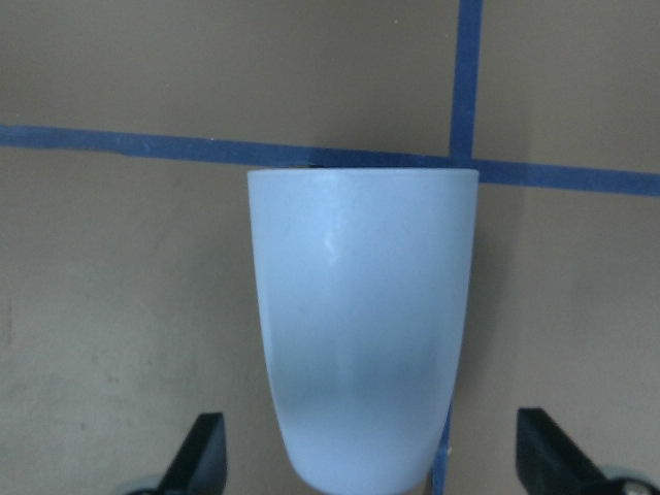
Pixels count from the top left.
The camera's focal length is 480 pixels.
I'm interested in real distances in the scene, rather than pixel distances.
[request] Any idea how far the point at column 378, row 408 is from the point at column 372, row 449?
[reply] Straight-line distance, the point at column 378, row 408 to the point at column 372, row 449: 0.014 m.
[request] Any idea how far the point at column 418, row 132 is from the point at column 254, row 294?
[reply] Straight-line distance, the point at column 418, row 132 to the point at column 254, row 294: 0.101 m.
[request] Any idea how far the point at column 396, row 101 is from the point at column 195, row 50?
[reply] Straight-line distance, the point at column 396, row 101 to the point at column 195, row 50: 0.091 m.
